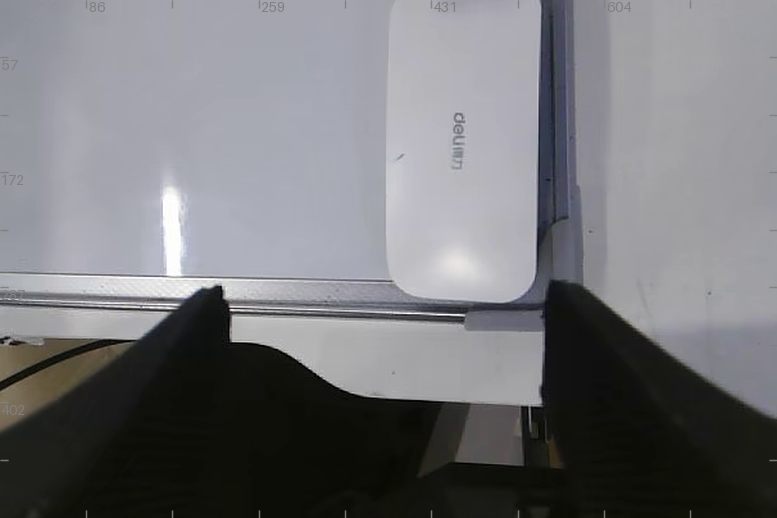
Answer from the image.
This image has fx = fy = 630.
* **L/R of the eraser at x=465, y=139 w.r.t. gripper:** right
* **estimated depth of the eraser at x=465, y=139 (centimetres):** 28.0
